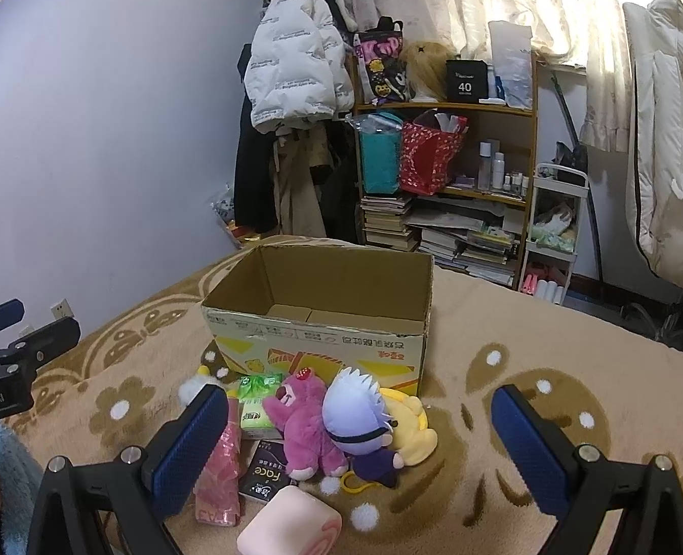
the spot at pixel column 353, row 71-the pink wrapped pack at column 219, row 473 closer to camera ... pink wrapped pack at column 219, row 473
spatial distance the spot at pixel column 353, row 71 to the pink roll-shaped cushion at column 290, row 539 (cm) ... 131.3
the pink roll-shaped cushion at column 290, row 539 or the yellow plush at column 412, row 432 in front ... pink roll-shaped cushion
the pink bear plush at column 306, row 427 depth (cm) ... 25.5
